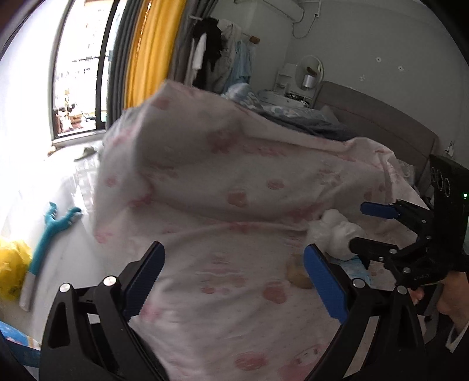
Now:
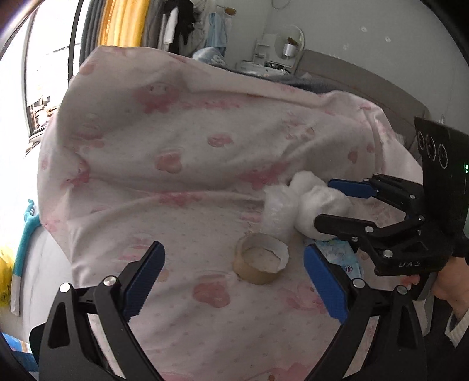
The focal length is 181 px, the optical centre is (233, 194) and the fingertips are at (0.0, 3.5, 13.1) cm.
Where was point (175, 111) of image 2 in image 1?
[236, 154]
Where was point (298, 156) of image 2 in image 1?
[329, 198]
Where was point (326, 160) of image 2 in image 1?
[347, 200]
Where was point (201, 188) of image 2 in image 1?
[258, 220]
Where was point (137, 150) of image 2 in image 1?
[209, 185]
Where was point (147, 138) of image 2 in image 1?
[217, 175]
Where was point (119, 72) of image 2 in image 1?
[191, 112]
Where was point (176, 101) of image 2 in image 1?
[234, 144]
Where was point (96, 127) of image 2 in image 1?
[171, 159]
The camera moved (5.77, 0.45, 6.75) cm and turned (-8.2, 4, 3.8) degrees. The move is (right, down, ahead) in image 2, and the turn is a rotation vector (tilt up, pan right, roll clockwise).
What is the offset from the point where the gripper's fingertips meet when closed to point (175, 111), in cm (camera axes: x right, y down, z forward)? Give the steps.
In image 1: (236, 154)
Lens distortion: too large to triangulate
Depth ≈ 21.6 cm
Right of the camera ≈ -7.8 cm
Down from the camera ≈ -11.2 cm
From the fingertips = (right, down, depth) - fingertips = (-7.8, -11.2, 21.6) - (0.0, 3.5, 13.1) = (-7.8, -14.7, 8.5) cm
Between the fingers? no
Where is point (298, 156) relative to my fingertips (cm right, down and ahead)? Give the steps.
In image 1: (329, 198)
Lens distortion: too large to triangulate
Depth ≈ 21.7 cm
Right of the camera ≈ 8.3 cm
Down from the camera ≈ -4.8 cm
From the fingertips = (right, down, depth) - fingertips = (8.3, -4.8, 21.7) - (0.0, 3.5, 13.1) = (8.3, -8.3, 8.6) cm
Between the fingers? no
